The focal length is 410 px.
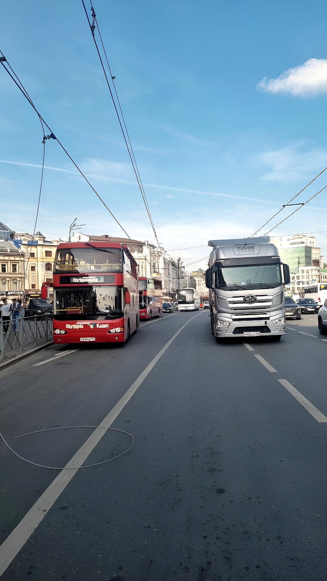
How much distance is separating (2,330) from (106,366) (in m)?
3.74

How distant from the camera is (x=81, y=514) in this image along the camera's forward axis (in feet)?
10.1

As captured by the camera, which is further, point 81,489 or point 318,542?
point 81,489

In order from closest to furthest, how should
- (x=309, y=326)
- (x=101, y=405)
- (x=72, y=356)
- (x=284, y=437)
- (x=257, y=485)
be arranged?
(x=257, y=485) < (x=284, y=437) < (x=101, y=405) < (x=72, y=356) < (x=309, y=326)

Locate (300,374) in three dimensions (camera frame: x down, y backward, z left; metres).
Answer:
(1.70, -8.26, -2.77)

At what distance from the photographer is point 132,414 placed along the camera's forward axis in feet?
18.9

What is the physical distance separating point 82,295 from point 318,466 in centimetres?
1108

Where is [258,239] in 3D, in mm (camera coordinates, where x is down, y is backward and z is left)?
(-1945, -15641, -3626)

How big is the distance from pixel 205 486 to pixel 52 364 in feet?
27.7

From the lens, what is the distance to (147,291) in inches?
1366

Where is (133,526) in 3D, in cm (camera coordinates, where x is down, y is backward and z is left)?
(166, -288, 21)

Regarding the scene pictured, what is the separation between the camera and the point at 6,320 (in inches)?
491

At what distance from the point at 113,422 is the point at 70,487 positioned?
186 centimetres

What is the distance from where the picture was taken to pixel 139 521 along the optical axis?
2.95m

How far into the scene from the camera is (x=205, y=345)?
1386 centimetres

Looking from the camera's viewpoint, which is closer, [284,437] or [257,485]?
[257,485]

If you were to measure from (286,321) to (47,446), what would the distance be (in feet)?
84.2

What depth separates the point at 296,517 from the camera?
2973 mm

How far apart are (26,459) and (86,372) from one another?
534 centimetres

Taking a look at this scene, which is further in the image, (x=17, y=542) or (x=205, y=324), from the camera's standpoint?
(x=205, y=324)

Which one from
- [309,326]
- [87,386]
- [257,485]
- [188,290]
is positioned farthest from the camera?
[188,290]

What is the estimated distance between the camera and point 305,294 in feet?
185

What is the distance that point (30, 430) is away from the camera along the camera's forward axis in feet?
17.0
